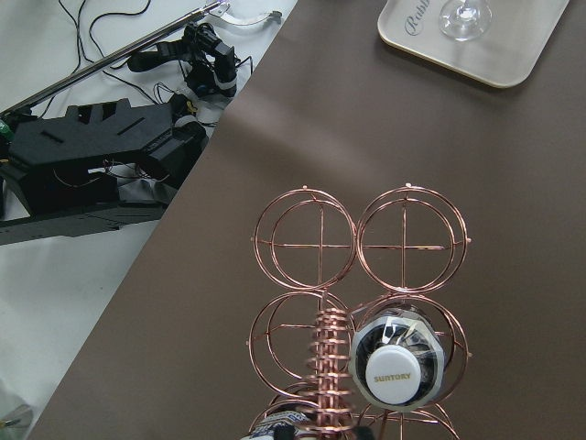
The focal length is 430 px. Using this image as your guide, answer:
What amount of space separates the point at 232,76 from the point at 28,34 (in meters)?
0.524

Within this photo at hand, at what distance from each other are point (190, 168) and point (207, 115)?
5.33 inches

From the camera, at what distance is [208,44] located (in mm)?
670

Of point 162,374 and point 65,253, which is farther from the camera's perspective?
point 65,253

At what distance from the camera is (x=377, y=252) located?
1.895 ft

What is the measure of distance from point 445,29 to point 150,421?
69.8 cm

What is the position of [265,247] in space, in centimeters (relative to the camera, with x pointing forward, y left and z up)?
(61.3, 4.1, -3.7)

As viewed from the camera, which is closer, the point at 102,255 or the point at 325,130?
the point at 325,130

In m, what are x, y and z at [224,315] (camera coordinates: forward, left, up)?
(0.611, 0.099, -0.134)

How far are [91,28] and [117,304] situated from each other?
58.7 cm

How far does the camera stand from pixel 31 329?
788mm

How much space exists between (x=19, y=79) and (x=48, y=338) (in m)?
0.539

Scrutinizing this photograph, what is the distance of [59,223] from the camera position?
26.61 inches

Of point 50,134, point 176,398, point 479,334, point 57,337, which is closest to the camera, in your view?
point 479,334

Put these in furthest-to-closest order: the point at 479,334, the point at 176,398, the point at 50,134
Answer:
1. the point at 50,134
2. the point at 176,398
3. the point at 479,334

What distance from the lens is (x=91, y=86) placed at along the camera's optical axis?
84.4 centimetres

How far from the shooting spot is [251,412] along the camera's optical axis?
0.583 meters

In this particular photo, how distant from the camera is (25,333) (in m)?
0.789

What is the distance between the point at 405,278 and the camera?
0.564 meters

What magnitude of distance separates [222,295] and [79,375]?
0.855ft

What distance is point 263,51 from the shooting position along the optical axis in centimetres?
76.8

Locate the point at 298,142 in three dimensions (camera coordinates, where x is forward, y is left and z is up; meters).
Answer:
(0.624, -0.007, 0.117)
